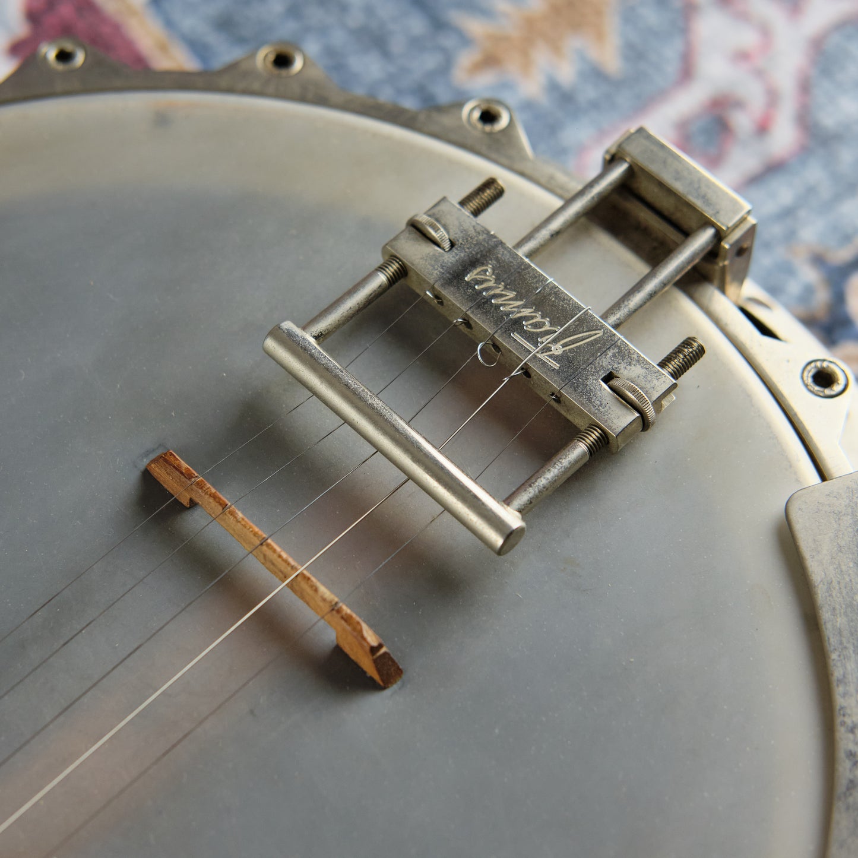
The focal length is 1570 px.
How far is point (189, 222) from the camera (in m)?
0.334
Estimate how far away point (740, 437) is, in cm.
31.6
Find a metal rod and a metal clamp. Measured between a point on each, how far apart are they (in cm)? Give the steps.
Metal rod: at (395, 437), depth ≈ 29.5 cm
Metal clamp: at (532, 324), depth ≈ 31.1 cm
Difference in the image plane ≈ 3.5 cm
Depth difference = 31.1 - 29.5 = 1.6 cm
Distance = √(difference in the image plane² + depth difference²) = √(3.5² + 1.6²) = 3.8 cm
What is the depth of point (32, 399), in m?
0.313
